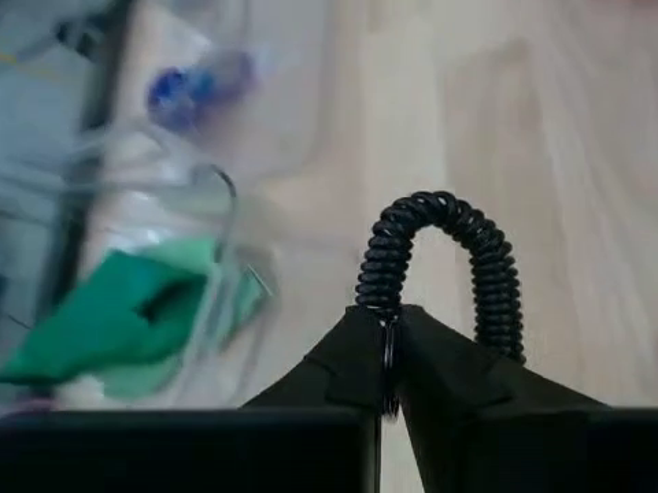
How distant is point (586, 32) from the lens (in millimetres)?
214

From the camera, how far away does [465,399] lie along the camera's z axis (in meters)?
0.063

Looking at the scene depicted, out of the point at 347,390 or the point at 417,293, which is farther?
the point at 417,293

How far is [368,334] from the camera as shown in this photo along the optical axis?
85mm

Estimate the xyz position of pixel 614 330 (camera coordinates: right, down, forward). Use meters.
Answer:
(0.113, 0.033, 0.174)

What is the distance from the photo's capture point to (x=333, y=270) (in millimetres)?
254

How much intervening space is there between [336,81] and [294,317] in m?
0.156

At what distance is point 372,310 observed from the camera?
104mm

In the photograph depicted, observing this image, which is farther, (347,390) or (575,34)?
(575,34)

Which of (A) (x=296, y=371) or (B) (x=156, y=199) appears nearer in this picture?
(A) (x=296, y=371)

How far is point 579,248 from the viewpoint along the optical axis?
190mm

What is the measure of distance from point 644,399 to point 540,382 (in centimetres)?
13.7

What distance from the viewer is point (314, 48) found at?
12.29 inches

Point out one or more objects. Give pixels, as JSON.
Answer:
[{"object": "small black coiled ring", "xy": [440, 267]}]

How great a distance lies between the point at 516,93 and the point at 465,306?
0.110 m

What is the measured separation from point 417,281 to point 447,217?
4.87 inches

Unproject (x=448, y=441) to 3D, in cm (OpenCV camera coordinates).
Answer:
(1.9, 3.2, 7.1)

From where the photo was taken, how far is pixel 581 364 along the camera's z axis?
0.175 meters
